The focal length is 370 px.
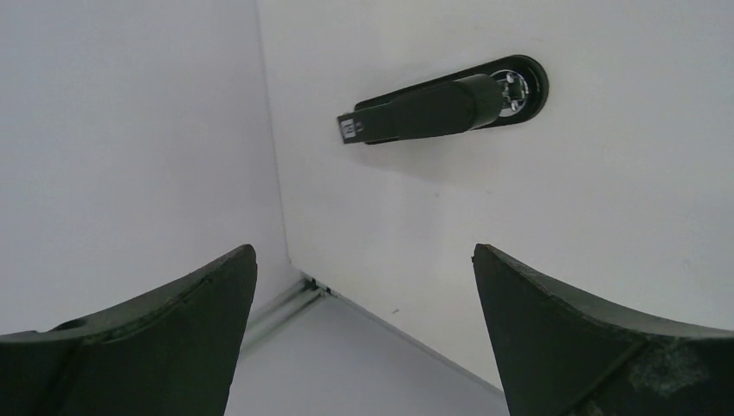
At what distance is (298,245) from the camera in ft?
1.569

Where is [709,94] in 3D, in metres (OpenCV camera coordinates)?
(0.166, -0.057, 0.181)

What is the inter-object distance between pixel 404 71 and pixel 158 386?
263 millimetres

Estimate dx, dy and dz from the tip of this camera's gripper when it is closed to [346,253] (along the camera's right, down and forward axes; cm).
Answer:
(-2.4, 3.0, 27.1)

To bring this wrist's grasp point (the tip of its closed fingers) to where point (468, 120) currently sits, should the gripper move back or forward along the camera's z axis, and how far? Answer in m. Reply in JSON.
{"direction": "forward", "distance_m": 0.044}

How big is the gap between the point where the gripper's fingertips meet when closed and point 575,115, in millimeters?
162

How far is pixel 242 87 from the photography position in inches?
14.88

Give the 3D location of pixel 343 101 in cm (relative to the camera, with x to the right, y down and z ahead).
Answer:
(-2.5, -9.9, 33.9)

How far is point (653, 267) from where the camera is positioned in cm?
22.4

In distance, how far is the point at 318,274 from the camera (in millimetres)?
474

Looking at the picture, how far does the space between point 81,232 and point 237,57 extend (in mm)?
207

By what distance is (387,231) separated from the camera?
0.365m

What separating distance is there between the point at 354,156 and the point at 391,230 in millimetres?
79

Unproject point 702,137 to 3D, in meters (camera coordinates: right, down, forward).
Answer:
(0.169, -0.038, 0.188)

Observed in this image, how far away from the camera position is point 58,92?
0.264m

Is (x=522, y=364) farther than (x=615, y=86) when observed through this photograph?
No

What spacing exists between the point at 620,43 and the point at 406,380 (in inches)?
14.79

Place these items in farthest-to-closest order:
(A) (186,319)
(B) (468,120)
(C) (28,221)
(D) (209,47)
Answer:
1. (D) (209,47)
2. (C) (28,221)
3. (B) (468,120)
4. (A) (186,319)

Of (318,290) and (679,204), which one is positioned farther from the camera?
(318,290)

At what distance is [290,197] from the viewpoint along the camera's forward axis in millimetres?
450

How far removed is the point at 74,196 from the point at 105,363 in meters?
0.296

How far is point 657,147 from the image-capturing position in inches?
7.93

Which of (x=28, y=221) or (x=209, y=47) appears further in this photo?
(x=209, y=47)

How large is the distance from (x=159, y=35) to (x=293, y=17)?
0.114 meters

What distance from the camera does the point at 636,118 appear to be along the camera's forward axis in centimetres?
20.3

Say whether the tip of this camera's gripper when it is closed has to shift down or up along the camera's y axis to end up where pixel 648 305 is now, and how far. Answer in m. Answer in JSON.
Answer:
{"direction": "down", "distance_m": 0.042}

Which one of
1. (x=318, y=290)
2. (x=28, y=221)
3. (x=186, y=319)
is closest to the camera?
(x=186, y=319)
